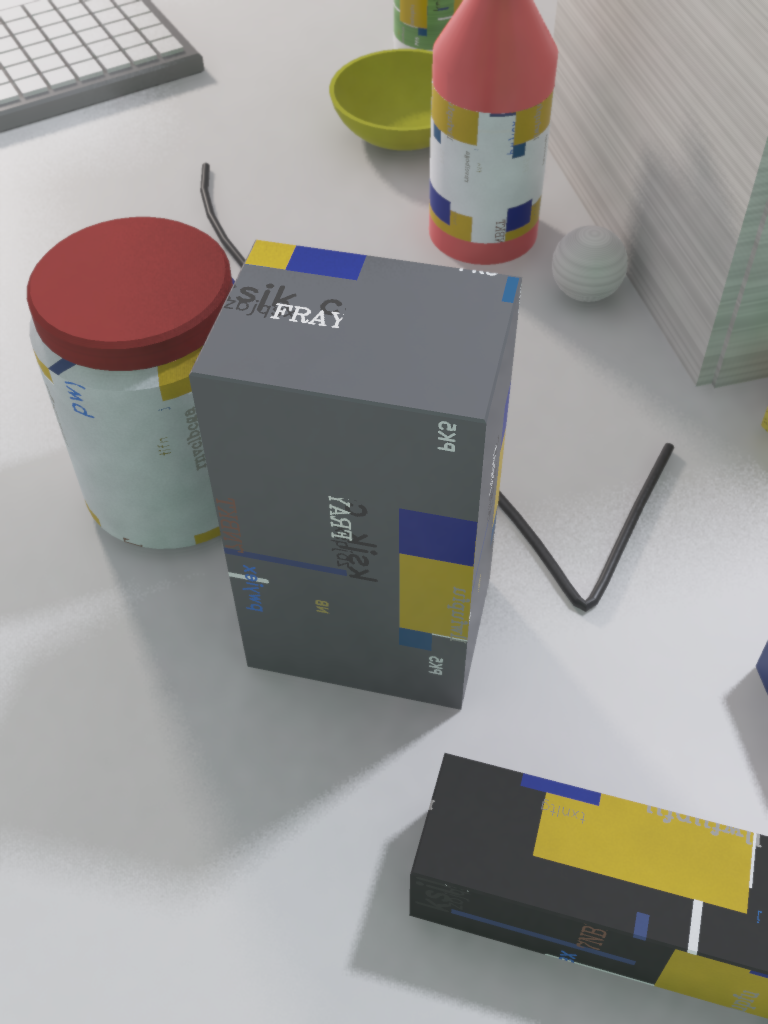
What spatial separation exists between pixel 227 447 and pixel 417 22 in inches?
19.19

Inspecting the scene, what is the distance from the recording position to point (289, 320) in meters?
0.35

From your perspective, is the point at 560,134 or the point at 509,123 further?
the point at 560,134

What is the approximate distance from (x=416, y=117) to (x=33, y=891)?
519 millimetres

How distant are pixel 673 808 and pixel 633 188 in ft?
1.08

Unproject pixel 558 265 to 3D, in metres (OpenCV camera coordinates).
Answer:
(0.092, -0.130, 0.590)

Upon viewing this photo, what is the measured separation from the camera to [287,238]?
2.121 feet

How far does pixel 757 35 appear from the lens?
17.66 inches

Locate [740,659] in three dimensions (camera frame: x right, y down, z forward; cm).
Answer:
(14.8, 6.1, 46.6)

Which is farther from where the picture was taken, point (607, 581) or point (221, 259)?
point (607, 581)

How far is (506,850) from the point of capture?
1.228ft

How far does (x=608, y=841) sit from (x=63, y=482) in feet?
0.99

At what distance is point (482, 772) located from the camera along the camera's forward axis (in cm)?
39.2

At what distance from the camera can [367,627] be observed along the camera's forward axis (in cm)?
42.1

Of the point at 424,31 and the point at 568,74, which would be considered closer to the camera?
the point at 568,74

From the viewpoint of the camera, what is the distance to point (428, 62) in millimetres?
720

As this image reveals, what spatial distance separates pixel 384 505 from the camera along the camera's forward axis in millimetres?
362

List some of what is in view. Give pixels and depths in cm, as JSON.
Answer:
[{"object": "jar", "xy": [131, 370], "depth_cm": 41.9}, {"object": "box", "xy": [358, 462], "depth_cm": 34.9}]
